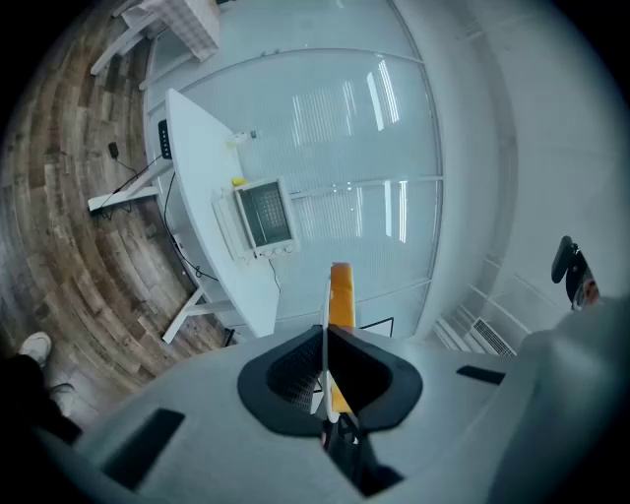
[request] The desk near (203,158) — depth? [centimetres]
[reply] 42.6
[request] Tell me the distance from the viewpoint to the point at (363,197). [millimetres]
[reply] 1008
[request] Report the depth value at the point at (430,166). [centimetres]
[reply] 94.2
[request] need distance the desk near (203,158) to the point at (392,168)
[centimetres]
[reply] 112.8
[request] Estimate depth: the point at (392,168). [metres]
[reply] 0.932
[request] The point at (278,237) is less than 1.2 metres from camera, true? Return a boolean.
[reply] true
